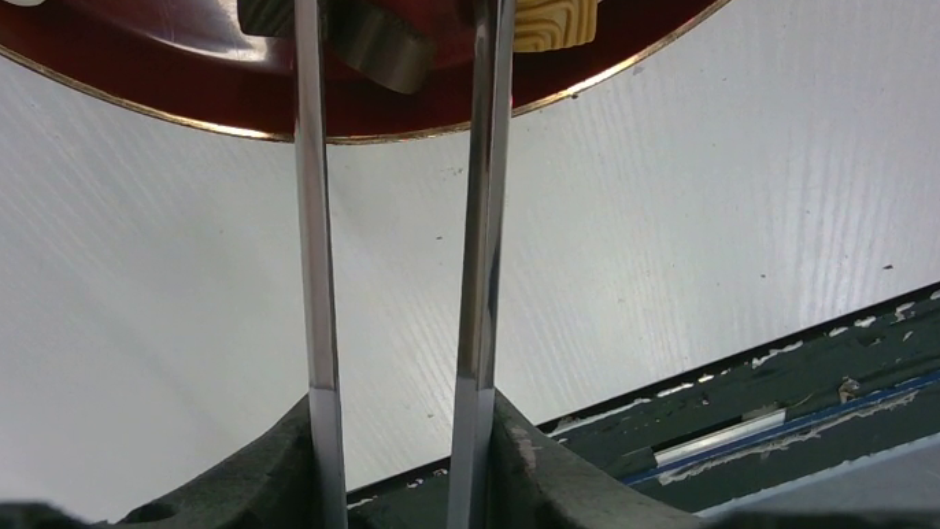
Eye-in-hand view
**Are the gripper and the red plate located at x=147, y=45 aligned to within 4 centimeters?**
No

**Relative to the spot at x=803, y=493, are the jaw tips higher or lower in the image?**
Higher

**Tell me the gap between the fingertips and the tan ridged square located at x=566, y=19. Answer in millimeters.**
102 millimeters

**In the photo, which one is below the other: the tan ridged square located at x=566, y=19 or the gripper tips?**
The gripper tips

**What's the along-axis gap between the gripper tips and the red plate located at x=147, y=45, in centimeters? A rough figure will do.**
8 centimeters

